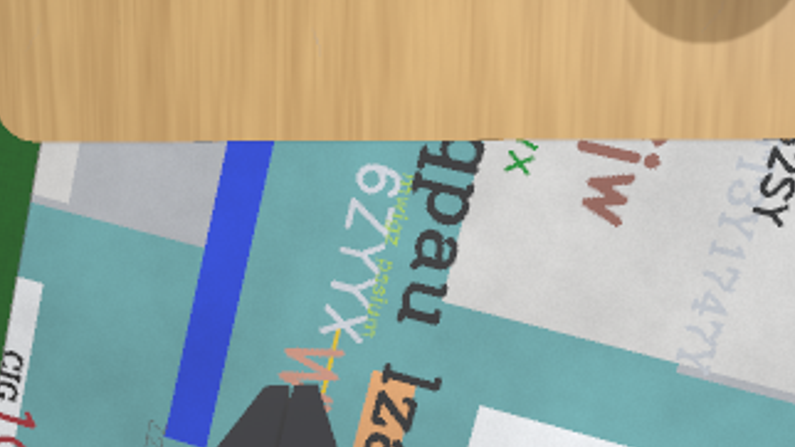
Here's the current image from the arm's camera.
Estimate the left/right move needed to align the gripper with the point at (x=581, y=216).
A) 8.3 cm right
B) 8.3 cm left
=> A
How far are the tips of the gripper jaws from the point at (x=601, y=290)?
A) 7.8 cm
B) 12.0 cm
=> B
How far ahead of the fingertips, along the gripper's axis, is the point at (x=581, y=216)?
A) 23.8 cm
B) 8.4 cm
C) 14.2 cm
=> B
